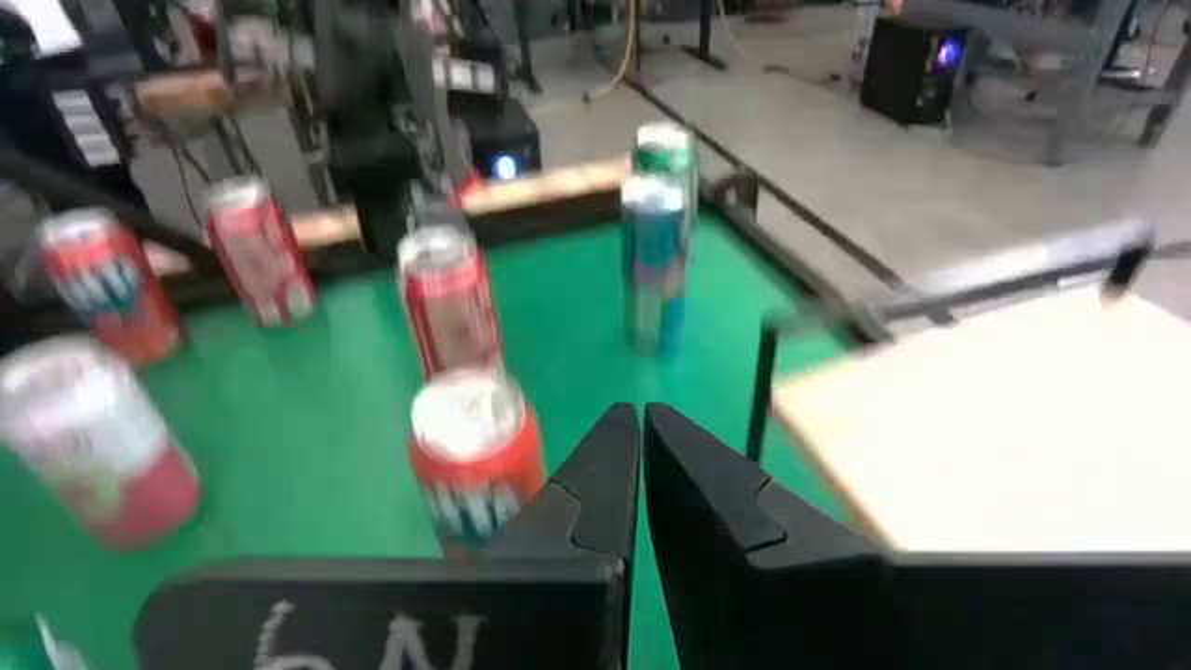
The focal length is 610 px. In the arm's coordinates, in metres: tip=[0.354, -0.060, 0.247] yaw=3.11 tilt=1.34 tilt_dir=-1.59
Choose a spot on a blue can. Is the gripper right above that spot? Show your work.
Blue can: at (655, 244)
Going straight down, the gripper lands: below the image
Offset right in the image ≈ 0.029 m
Offset up in the image ≈ 0.329 m
Image right, in the arm's axes = (cos(yaw), sin(yaw)) = (cos(3.11), sin(3.11)) = (-1.000, 0.032)
Image up, in the arm's axes = (-sin(yaw), cos(yaw)) = (-0.032, -1.000)
Move = offset right × image right + offset up × image up = 0.029 × (-1.000, 0.032) + 0.329 × (-0.032, -1.000) = (-0.040, -0.328) m
Goal = tip + move = (0.354, -0.060) + (-0.040, -0.328) = (0.314, -0.388) m
Length of the move = √((-0.040)² + (-0.328)²) = 0.330 m
Lined up (within 0.02 m)? 0.330 ≥ 0.02, so no
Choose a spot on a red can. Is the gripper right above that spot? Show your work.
Red can: at (443, 280)
Going straight down, the gripper lands: below the image
Offset right in the image ≈ -0.117 m
Offset up in the image ≈ 0.273 m
Image right, in the arm's axes = (cos(yaw), sin(yaw)) = (cos(3.11), sin(3.11)) = (-1.000, 0.032)
Image up, in the arm's axes = (-sin(yaw), cos(yaw)) = (-0.032, -1.000)
Move = offset right × image right + offset up × image up = -0.117 × (-1.000, 0.032) + 0.273 × (-0.032, -1.000) = (0.108, -0.277) m
Goal = tip + move = (0.354, -0.060) + (0.108, -0.277) = (0.462, -0.337) m
Length of the move = √(0.108² + (-0.277)²) = 0.297 m
Lined up (within 0.02 m)? 0.297 ≥ 0.02, so no
